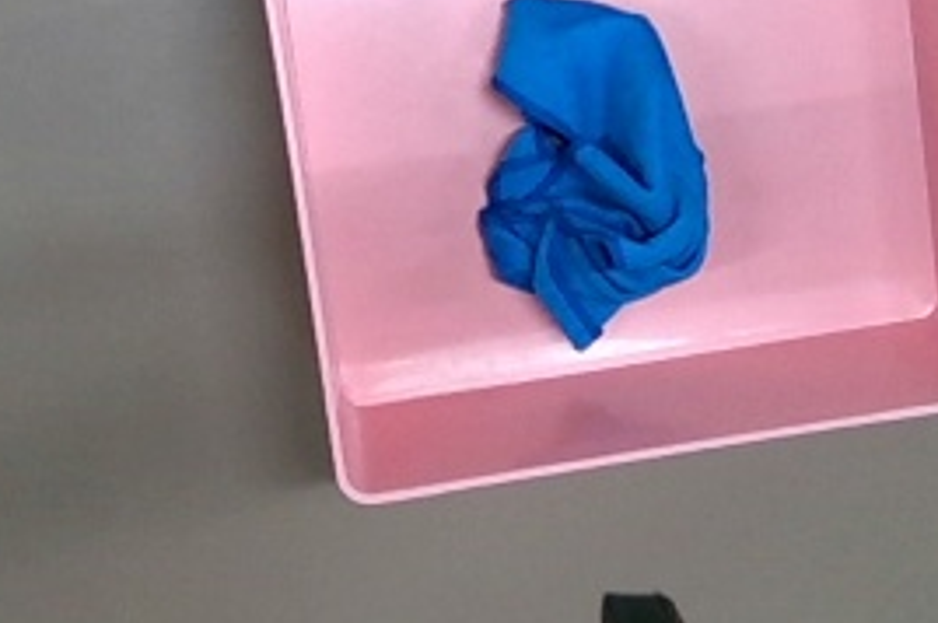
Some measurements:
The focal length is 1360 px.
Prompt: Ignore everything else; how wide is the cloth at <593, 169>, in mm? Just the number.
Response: 97

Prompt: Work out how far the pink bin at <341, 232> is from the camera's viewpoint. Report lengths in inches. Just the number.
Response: 25.6

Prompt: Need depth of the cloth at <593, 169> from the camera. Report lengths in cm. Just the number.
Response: 60.6

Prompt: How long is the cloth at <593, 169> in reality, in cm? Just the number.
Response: 15.8

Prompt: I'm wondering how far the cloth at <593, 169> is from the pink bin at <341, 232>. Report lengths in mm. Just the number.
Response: 124

